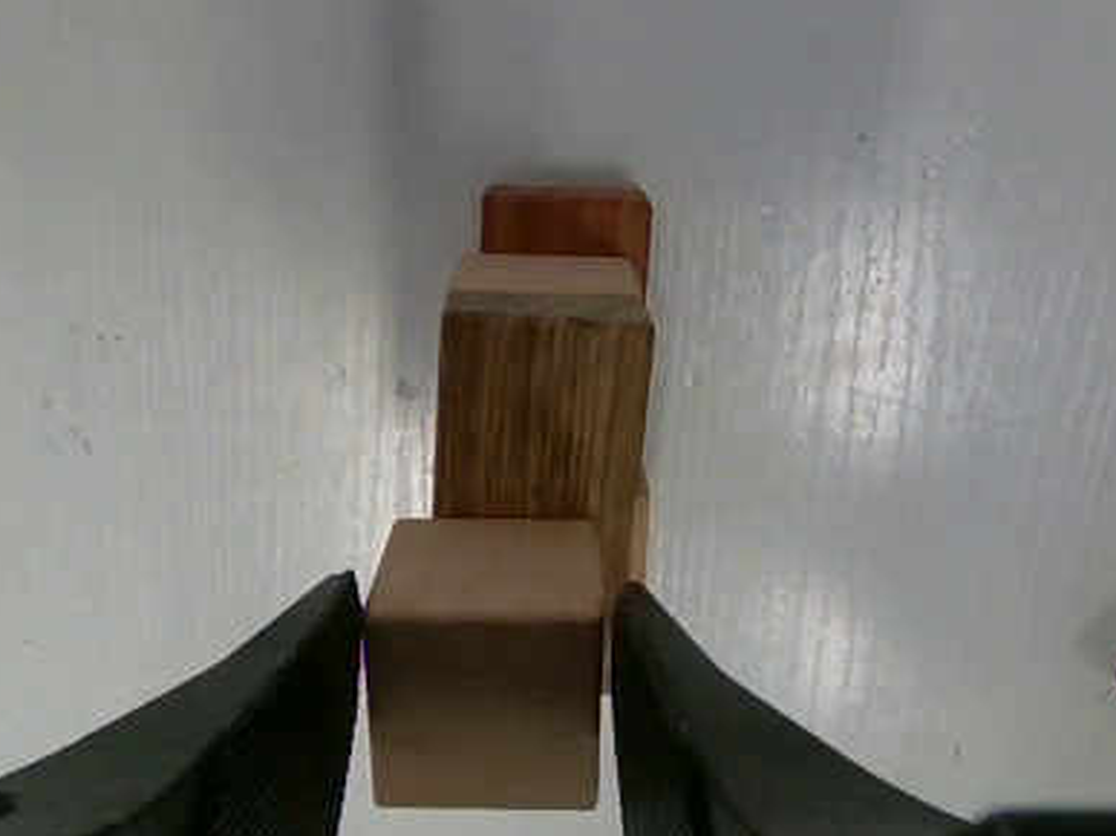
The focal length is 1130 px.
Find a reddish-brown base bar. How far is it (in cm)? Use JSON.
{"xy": [566, 223], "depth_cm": 19.5}
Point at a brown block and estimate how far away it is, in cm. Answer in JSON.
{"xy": [543, 399], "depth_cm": 16.0}
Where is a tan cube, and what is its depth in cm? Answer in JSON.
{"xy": [483, 661], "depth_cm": 13.9}
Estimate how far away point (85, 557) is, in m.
0.237
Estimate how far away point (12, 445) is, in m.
0.228
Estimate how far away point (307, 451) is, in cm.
22.7
